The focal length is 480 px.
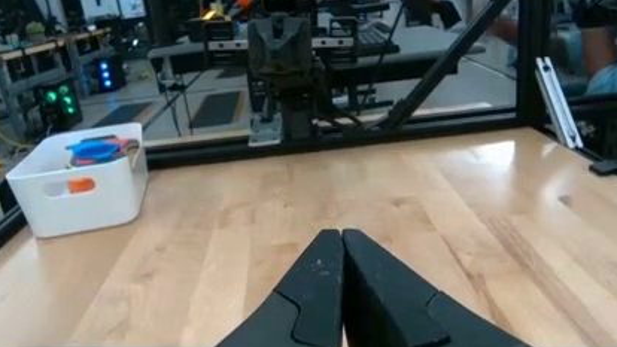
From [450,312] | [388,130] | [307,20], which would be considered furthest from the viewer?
[388,130]

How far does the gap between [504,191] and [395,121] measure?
0.253 metres

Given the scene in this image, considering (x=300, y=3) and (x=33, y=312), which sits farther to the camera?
(x=300, y=3)

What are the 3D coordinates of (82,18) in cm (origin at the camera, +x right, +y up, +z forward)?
(-229.4, 157.4, 483.5)

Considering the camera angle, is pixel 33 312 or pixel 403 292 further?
pixel 33 312

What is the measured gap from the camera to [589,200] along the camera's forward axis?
20.08 inches

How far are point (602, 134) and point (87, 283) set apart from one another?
76.1 cm

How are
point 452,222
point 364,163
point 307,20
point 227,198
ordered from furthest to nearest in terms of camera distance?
point 364,163 > point 227,198 > point 307,20 > point 452,222

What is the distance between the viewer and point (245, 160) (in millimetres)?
755

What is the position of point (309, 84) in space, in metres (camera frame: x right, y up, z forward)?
(0.001, 0.134, 0.727)

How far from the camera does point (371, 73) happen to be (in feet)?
3.682

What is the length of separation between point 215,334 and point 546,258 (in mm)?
286

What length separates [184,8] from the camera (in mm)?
1162

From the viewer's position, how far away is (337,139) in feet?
2.484

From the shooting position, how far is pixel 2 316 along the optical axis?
16.76 inches

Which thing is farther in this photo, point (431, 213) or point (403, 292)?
point (431, 213)

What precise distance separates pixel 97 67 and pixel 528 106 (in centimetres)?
489.1

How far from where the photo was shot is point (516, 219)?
490 millimetres

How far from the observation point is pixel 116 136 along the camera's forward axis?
0.727 m

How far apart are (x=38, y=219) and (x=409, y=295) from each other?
611 millimetres

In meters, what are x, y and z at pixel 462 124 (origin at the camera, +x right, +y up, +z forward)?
(0.241, 0.077, 0.762)

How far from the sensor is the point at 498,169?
0.612 meters

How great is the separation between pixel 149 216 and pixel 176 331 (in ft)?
0.810
